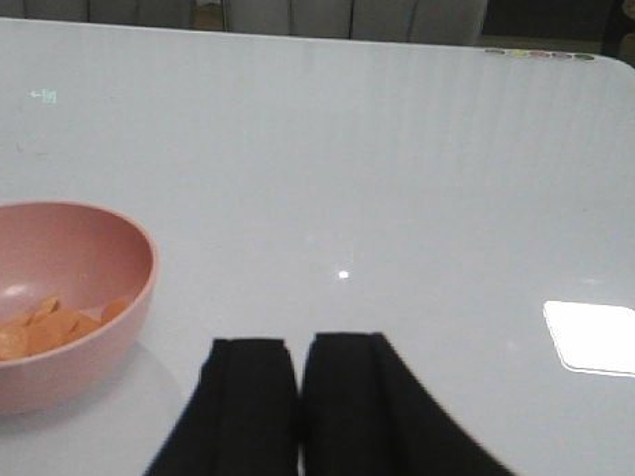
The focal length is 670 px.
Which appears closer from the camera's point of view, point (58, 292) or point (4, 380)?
point (4, 380)

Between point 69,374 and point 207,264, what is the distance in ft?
0.513

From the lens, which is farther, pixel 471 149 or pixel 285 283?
pixel 471 149

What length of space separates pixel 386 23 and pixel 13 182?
0.850 metres

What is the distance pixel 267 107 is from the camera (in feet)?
2.210

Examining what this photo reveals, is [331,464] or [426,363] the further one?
[426,363]

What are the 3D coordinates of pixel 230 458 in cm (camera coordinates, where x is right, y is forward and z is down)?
(-1.1, 8.5, 2.7)

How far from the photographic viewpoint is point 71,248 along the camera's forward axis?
1.255 ft

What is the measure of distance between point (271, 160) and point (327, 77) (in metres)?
0.225

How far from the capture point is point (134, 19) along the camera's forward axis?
1217 millimetres

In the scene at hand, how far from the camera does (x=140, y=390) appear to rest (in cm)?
34.1

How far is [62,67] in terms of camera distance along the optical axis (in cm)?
75.5

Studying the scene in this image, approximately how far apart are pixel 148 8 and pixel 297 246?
898 mm

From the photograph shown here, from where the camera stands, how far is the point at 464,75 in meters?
0.770

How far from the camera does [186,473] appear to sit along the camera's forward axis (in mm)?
82

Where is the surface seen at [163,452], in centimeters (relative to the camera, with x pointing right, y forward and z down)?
(-2.0, 8.6, 2.7)

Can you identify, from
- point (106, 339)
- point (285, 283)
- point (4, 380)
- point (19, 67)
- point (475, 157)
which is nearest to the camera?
point (4, 380)

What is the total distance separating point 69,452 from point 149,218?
20.7cm

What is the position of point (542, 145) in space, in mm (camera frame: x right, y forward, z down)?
(206, 620, -85)

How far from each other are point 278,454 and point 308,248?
1.224 ft

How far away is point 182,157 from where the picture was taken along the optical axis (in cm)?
56.7

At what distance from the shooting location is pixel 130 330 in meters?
0.314

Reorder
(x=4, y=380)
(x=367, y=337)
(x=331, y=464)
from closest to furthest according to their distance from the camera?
(x=331, y=464)
(x=367, y=337)
(x=4, y=380)
